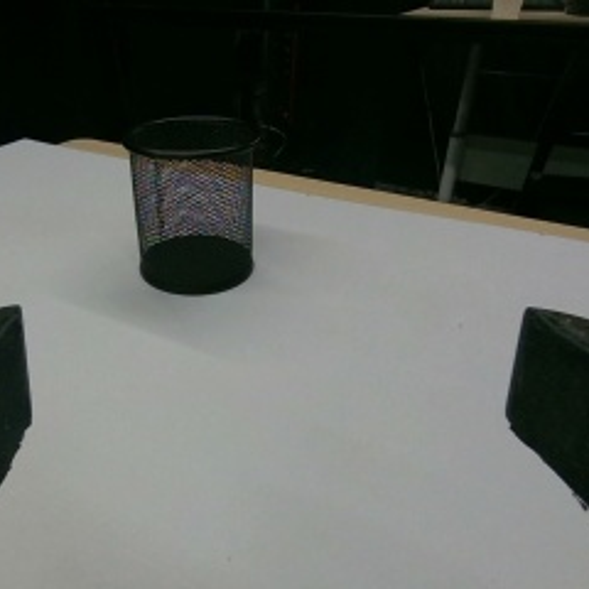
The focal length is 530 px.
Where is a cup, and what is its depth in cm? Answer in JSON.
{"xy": [190, 150], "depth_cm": 30.8}
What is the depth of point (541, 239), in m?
0.419
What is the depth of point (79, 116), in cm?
151.1
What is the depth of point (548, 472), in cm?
23.0
